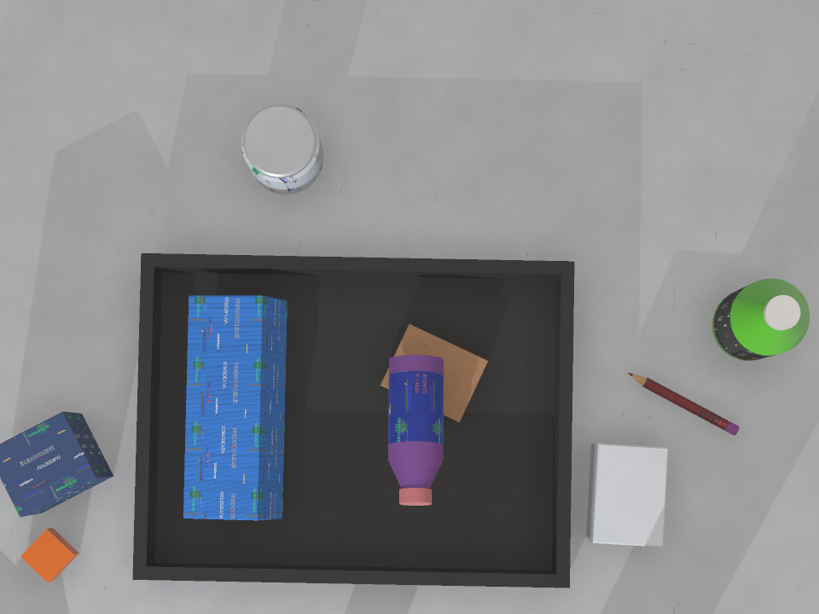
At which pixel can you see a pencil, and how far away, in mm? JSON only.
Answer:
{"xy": [687, 404], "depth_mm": 2212}

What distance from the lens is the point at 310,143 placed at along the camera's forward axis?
210.6 cm

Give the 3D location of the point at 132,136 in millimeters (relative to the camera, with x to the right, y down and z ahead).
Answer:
(-265, -163, 2237)

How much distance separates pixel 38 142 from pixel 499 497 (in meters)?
0.555

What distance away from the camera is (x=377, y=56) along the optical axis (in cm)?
224.2

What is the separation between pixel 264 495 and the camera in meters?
2.145

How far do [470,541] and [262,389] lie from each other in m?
0.253

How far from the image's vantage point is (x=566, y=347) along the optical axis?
2150 mm

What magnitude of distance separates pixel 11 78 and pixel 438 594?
0.640 meters

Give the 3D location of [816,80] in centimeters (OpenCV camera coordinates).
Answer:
(39.0, -21.7, 224.1)

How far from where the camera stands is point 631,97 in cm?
223.9

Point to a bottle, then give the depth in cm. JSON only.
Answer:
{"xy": [415, 425], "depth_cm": 213.1}

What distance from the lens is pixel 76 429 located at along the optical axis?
6.968 feet

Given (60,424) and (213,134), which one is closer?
(60,424)

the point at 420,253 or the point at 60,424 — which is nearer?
the point at 60,424

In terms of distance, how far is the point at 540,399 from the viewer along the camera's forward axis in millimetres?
2219

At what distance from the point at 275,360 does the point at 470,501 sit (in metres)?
0.230

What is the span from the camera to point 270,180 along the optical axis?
6.966ft
